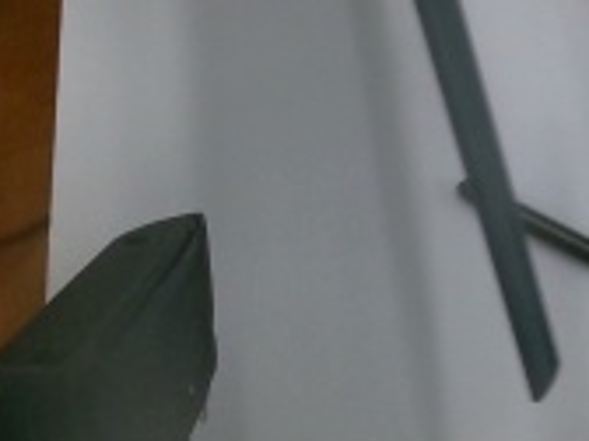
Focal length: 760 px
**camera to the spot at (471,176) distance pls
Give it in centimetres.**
Looks like 18 centimetres.

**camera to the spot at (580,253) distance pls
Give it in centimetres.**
Looks like 17 centimetres.

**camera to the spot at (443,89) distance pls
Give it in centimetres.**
Looks like 18 centimetres.

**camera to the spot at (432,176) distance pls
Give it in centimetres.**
Looks like 18 centimetres.

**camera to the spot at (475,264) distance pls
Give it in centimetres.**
Looks like 18 centimetres.

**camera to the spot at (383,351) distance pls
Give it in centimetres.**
Looks like 18 centimetres.

